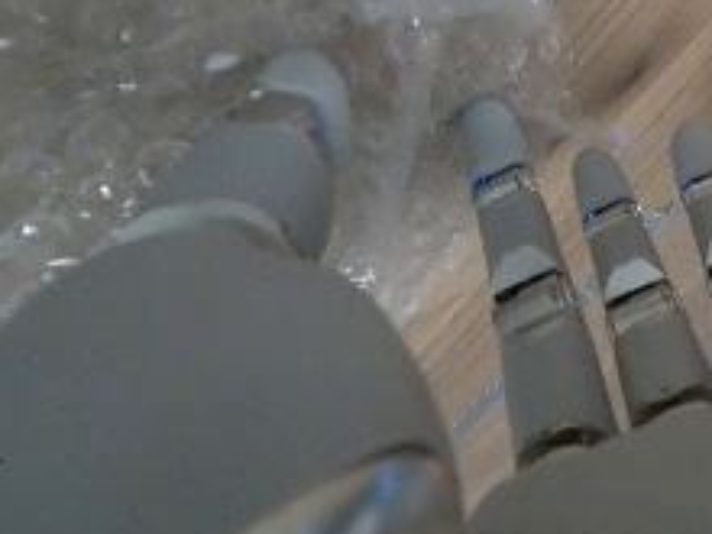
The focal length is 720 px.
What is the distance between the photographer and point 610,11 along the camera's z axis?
185 mm

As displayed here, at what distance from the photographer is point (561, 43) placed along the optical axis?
18.5 cm

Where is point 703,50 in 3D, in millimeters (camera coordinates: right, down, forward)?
(114, -67, 217)

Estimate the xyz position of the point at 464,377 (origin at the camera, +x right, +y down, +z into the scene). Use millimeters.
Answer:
(46, 42, 306)

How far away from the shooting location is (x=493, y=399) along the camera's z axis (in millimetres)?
340

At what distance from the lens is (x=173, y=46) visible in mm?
136

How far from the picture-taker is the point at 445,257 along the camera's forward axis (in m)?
0.22

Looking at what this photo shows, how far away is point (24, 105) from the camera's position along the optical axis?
0.14m

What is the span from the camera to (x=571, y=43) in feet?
0.62

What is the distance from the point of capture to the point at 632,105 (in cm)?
22.3

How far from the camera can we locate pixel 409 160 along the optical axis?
0.592 feet
